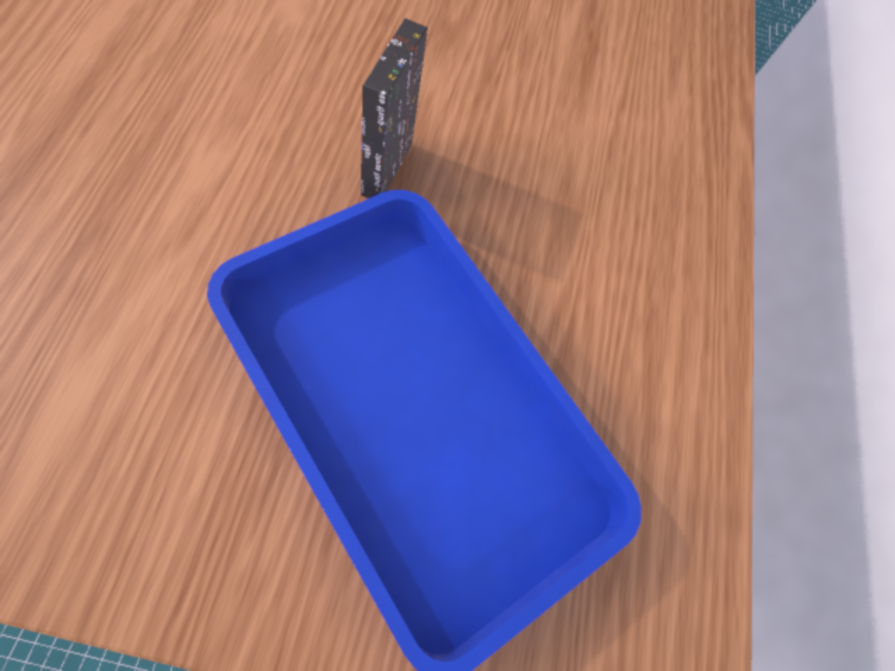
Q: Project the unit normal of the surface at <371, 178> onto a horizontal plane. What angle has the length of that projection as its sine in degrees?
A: Approx. 90 degrees.
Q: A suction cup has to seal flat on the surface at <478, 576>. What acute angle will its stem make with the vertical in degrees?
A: Approx. 0 degrees.
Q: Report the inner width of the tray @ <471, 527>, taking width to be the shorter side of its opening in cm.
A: Approx. 14 cm.
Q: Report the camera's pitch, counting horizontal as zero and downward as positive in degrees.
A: Approx. 66 degrees.
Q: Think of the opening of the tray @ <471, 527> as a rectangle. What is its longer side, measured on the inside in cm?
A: Approx. 25 cm.
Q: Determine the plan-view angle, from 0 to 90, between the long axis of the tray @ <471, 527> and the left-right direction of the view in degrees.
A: Approx. 57 degrees.
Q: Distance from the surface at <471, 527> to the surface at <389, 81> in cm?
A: Approx. 26 cm.
